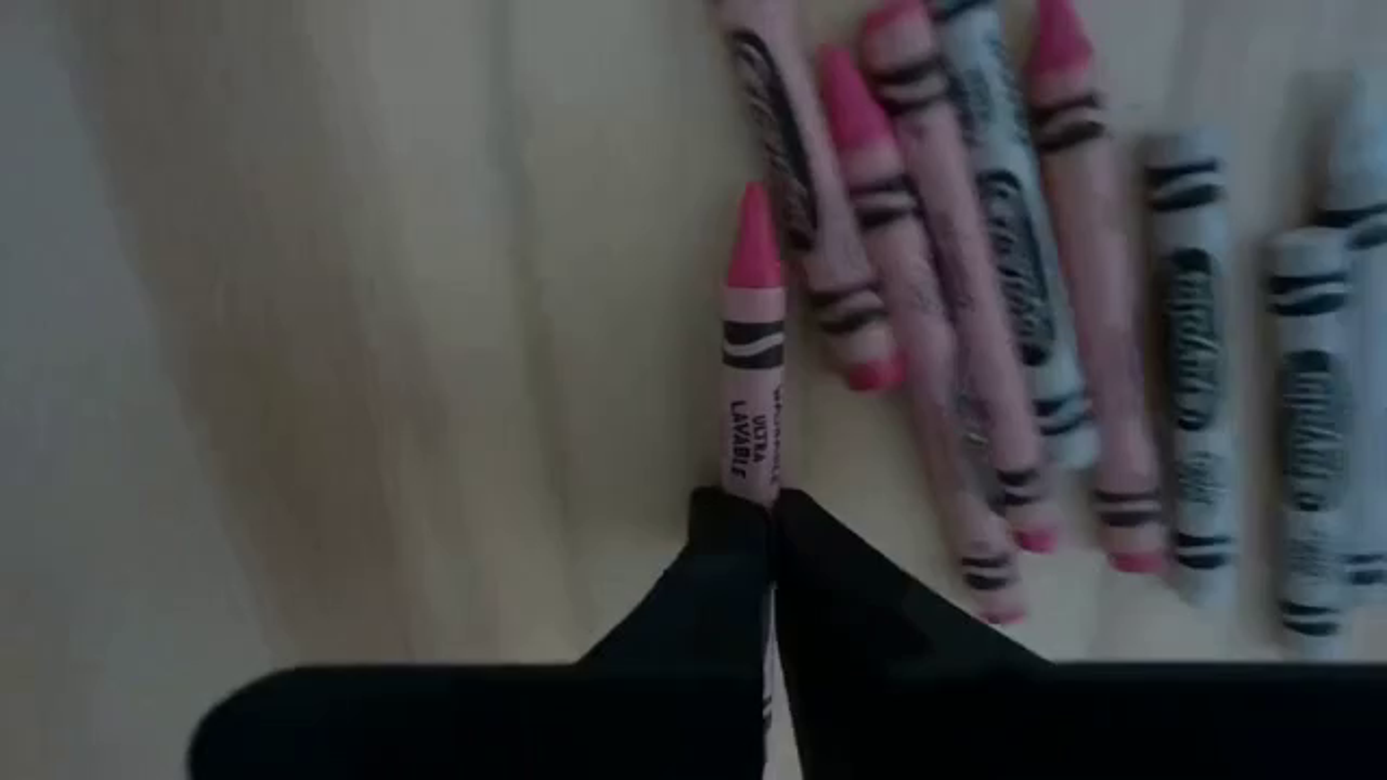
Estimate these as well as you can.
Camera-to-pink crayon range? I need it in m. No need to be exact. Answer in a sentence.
The pink crayon lies at roughly 0.09m from the camera.

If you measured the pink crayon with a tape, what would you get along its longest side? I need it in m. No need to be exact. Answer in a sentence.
From one end to the other, the pink crayon is roughly 0.04m.

